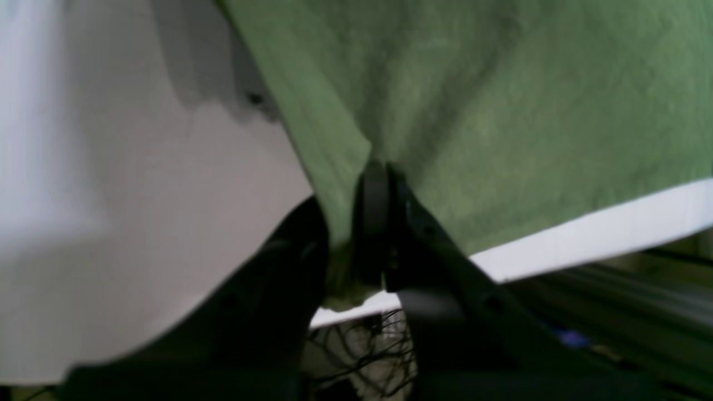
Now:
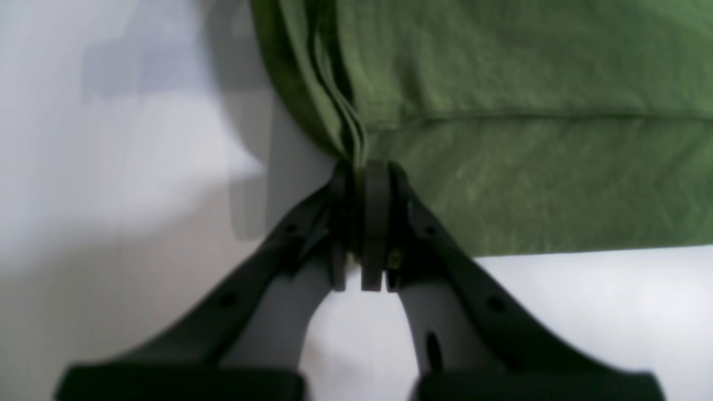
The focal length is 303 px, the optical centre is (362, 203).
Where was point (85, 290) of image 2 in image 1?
out of view
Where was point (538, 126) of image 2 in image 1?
out of view
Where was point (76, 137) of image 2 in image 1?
out of view
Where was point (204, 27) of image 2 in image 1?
out of view
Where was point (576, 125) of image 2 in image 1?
out of view
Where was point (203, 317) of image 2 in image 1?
on the gripper
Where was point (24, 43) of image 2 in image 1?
out of view
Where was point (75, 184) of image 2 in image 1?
out of view
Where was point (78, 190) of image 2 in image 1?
out of view
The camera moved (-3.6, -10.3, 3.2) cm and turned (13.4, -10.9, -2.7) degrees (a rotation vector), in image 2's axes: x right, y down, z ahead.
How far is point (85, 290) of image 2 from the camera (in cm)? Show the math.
In image 1: out of view, so can't triangulate
Depth: about 11.8 cm
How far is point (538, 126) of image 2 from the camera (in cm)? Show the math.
In image 1: out of view, so can't triangulate
Depth: about 13.3 cm
